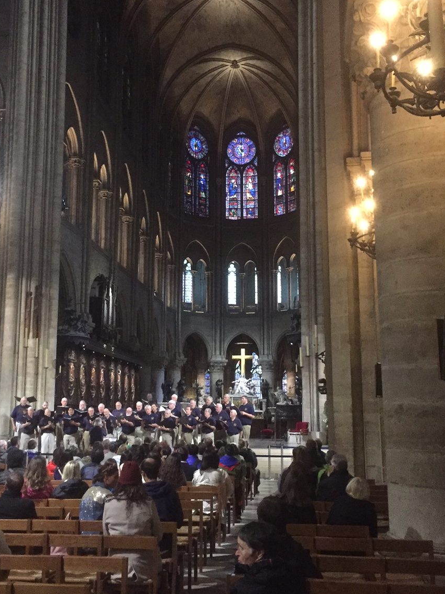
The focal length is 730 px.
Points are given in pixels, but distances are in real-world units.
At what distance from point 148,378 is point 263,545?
31506mm

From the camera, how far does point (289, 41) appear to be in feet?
115

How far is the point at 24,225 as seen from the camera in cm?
2016

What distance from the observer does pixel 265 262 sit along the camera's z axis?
43.1m

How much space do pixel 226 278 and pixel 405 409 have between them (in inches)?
1487

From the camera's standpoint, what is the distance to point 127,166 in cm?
3157

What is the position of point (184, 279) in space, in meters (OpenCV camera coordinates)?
(-2.24, -1.04, 42.90)

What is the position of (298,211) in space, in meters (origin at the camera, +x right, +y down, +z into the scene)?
(4.29, -4.82, 41.53)

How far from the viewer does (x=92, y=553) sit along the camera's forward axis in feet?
18.0

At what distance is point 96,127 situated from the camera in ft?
88.5

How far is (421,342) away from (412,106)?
195cm

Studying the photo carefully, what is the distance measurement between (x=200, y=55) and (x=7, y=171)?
2033 centimetres

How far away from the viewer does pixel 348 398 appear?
424 inches

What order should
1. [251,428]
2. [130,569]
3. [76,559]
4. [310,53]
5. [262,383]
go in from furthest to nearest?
1. [262,383]
2. [251,428]
3. [310,53]
4. [130,569]
5. [76,559]

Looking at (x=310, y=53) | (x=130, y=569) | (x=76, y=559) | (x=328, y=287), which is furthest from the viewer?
(x=310, y=53)

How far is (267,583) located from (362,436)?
784 cm

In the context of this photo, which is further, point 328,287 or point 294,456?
point 328,287

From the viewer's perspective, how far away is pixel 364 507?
17.2 feet

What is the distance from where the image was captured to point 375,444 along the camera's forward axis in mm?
10450

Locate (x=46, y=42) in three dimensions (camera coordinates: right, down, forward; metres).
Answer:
(-5.13, -7.39, 21.04)

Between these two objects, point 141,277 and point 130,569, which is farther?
point 141,277

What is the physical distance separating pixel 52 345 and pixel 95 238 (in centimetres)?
842

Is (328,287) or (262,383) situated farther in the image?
(262,383)
